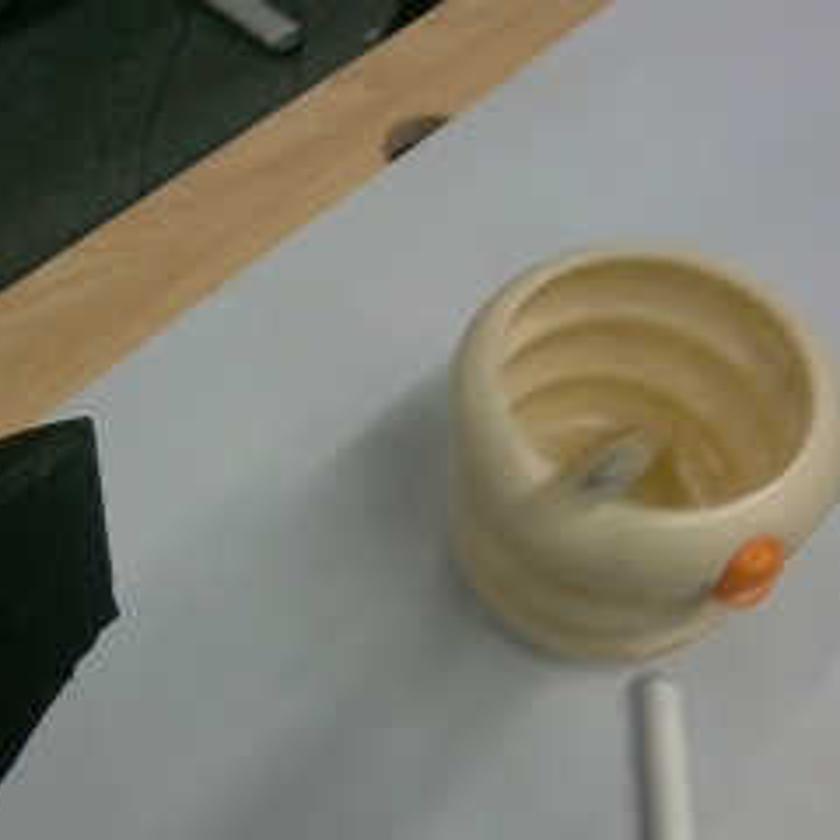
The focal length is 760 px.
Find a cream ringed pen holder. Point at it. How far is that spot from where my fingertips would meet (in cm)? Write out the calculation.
Where the fingertips would meet: at (471, 472), depth: about 11.4 cm
Cream ringed pen holder: at (649, 407), depth: about 26.3 cm
Forward = object depth - fingertip depth = 26.3 - 11.4 = 14.9 cm
Right of the fingertips: about 7.4 cm
Down from the fingertips: about -1.2 cm
Total distance = sqrt(forward^2 + right^2 + down^2) = sqrt(14.9^2 + 7.4^2 + (-1.2)^2) = 16.7 cm
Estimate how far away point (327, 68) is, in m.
1.44
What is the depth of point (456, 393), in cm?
19.9
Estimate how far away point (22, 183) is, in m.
1.32
